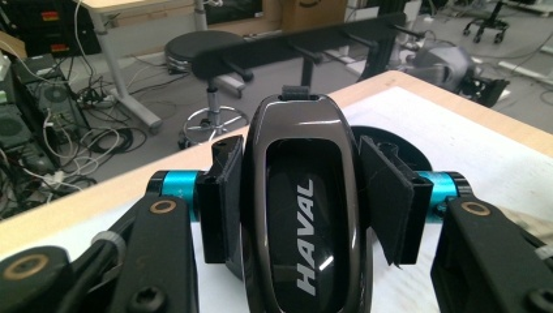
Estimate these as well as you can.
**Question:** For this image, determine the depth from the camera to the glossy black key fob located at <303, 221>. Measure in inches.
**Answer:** 3.6 inches.

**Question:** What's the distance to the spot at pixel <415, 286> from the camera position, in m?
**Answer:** 0.276 meters.

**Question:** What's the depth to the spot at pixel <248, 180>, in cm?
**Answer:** 9.6 centimeters.

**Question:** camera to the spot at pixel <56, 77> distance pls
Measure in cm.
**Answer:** 125.1 centimeters.

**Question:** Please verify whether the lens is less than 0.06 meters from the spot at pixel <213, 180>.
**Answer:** No.

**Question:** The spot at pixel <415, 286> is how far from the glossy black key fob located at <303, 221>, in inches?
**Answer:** 9.8 inches.

